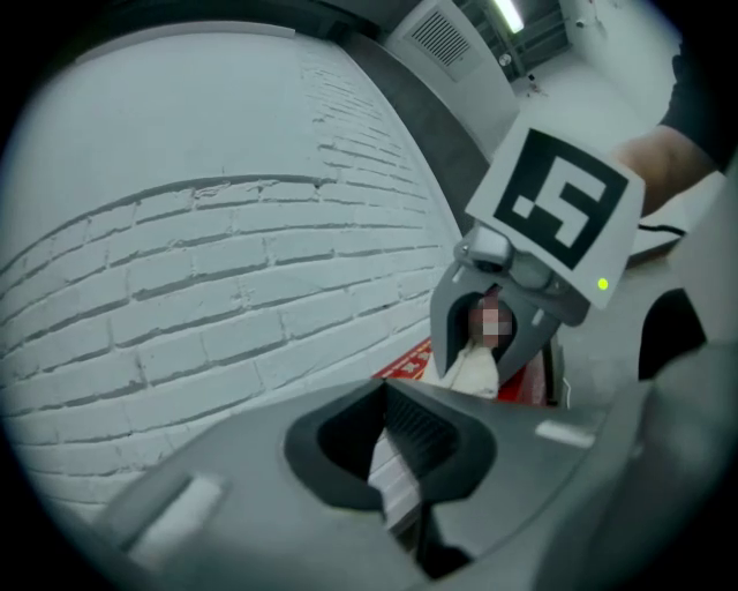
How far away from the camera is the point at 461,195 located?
21.26 inches

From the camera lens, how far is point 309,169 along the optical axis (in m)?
0.336

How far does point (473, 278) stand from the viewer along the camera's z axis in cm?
12.3

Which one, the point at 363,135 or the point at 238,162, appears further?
the point at 363,135

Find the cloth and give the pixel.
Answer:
(473, 373)

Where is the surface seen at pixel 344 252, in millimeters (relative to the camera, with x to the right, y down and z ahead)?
(-62, -87, 345)

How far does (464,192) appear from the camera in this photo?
0.530 meters

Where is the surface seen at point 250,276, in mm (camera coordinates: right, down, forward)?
(-197, -30, 242)

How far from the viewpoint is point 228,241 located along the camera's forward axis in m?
0.230

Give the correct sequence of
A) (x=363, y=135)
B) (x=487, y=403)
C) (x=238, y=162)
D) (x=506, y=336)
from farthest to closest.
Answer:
(x=363, y=135) → (x=238, y=162) → (x=506, y=336) → (x=487, y=403)

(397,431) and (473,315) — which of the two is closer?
(397,431)

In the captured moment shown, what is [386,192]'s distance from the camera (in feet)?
1.520

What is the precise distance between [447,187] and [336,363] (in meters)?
0.687

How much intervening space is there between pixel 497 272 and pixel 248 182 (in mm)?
416

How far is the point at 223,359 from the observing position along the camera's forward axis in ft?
0.646

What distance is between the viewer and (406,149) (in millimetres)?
602

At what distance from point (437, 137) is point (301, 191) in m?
0.606

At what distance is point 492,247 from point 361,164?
0.504 m
